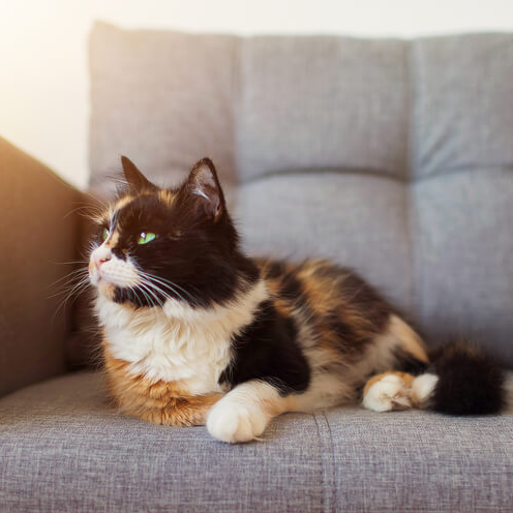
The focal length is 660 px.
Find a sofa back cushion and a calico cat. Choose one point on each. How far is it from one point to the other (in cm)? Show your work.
Sofa back cushion: at (371, 164), depth: about 99.9 cm
Calico cat: at (249, 325), depth: about 69.0 cm
Gap in the image plane: about 30.2 cm
Depth gap = 99.9 - 69.0 = 30.9 cm
Distance = sqrt(gap in the image plane^2 + depth gap^2) = sqrt(30.2^2 + 30.9^2) = 43.2 cm
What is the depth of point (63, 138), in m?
1.17
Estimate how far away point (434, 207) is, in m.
0.98
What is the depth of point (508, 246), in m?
0.94
